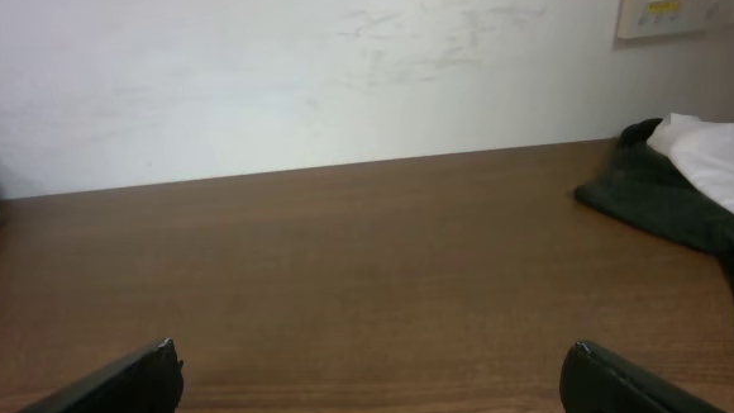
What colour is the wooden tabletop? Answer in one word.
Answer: Brown
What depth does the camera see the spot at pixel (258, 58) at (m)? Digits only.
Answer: 0.558
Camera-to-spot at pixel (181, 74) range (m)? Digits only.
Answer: 0.567
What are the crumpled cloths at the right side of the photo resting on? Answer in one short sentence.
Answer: The cloths are resting on the wooden table.
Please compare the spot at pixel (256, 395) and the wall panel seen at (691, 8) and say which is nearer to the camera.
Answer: spot at pixel (256, 395)
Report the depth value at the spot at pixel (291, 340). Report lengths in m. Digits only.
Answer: 0.329
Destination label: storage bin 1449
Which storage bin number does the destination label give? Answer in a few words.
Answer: Storage bin 1449
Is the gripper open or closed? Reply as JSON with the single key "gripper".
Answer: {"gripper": "open"}
